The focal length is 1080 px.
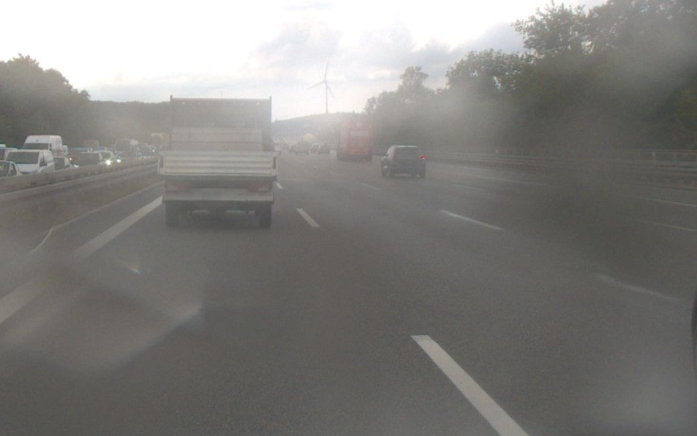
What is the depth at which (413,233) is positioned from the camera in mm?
19034

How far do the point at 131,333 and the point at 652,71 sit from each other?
2715 inches

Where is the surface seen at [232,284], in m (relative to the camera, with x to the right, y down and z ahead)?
(-1.28, 0.70, 11.91)

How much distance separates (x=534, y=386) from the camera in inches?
281

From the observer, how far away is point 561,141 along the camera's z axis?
7212 centimetres

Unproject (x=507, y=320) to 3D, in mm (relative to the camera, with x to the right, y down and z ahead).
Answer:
(1374, 847, 9649)

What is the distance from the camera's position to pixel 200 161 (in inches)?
672

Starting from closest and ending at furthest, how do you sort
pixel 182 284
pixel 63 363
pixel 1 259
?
pixel 63 363, pixel 182 284, pixel 1 259

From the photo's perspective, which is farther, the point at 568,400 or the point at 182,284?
the point at 182,284

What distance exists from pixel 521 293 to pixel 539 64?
70.5 metres

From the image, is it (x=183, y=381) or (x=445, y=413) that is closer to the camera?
(x=445, y=413)

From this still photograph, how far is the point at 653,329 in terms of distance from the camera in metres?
9.30

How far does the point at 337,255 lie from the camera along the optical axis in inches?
594

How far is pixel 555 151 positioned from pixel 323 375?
60766mm

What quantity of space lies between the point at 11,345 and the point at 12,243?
7.51 metres

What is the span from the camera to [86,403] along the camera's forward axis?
636 centimetres

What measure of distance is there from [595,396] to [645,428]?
70 cm

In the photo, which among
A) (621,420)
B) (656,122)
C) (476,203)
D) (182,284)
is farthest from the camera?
(656,122)

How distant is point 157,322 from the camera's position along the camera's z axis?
30.3 ft

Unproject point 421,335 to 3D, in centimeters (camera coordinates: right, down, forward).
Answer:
(58, 89, 886)

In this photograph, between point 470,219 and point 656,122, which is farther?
point 656,122

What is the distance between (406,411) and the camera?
6354mm

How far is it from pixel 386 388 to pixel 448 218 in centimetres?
1632
